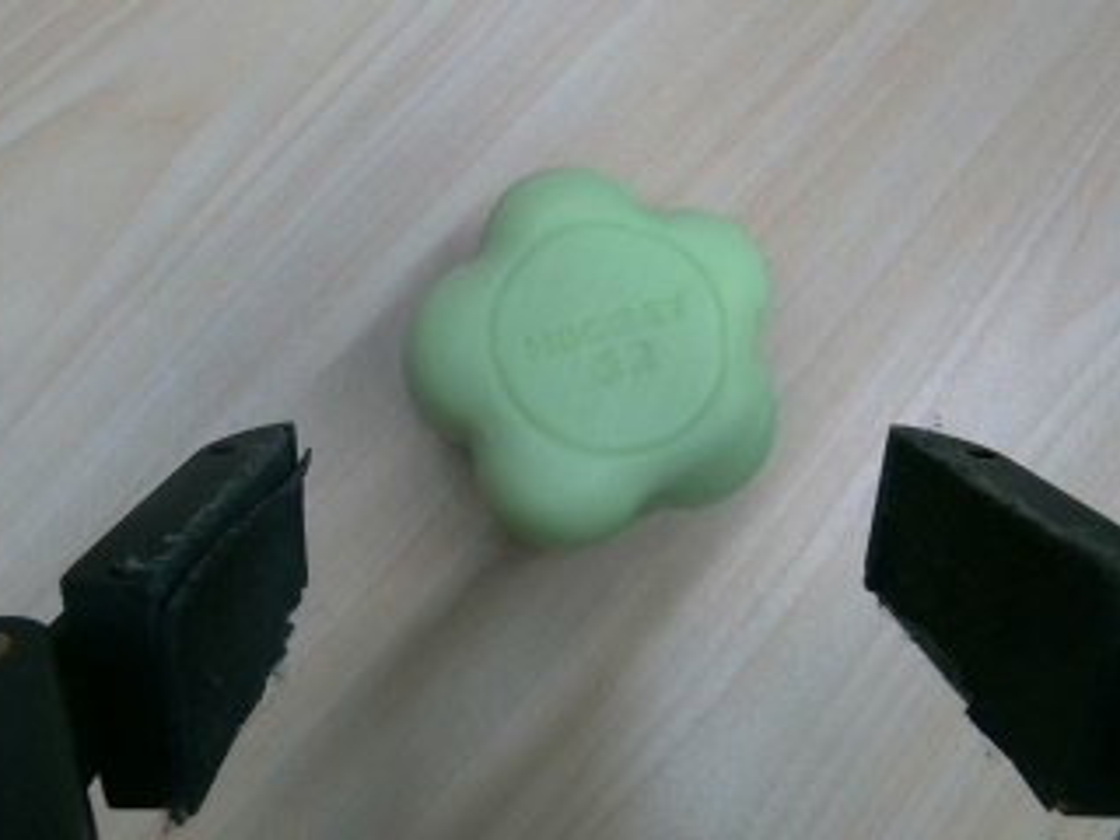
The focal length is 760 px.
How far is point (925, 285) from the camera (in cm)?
16.5
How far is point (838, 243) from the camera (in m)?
0.166
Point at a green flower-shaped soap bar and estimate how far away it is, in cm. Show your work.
Position in the image: (586, 369)
Edges: (574, 174), (602, 533)
Span in the image = √((602 − 574)² + (533 − 174)²) = 360 px
Actual span ≈ 6.1 cm
Depth = focal length × actual span / span in the image = 760 × 6.1 / 360 = 12.9 cm
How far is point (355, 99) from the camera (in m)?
0.163
